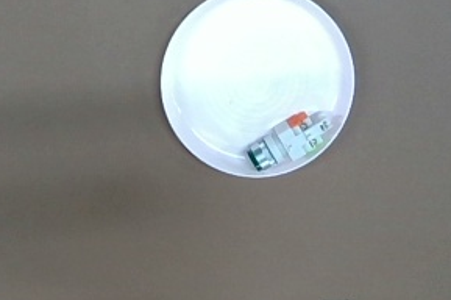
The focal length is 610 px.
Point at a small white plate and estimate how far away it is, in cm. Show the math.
Pixel: (259, 57)
Opposite edges: (161, 82), (353, 82)
Apparent size = 353 - 161 = 192 px
True size ≈ 18.4 cm
Depth = focal length * true size / apparent size = 610 * 18.4 / 192 = 58.5 cm
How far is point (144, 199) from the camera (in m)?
0.61
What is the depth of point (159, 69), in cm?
59.7
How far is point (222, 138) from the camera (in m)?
0.60
